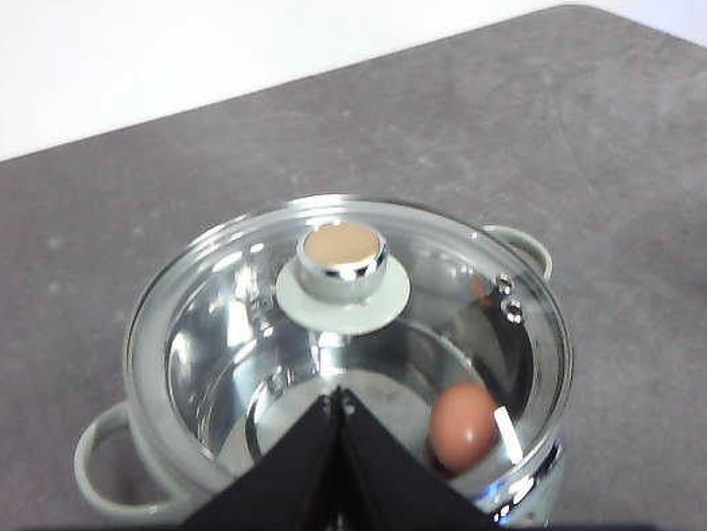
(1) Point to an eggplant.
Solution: no eggplant visible
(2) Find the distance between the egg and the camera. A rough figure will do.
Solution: 13 inches
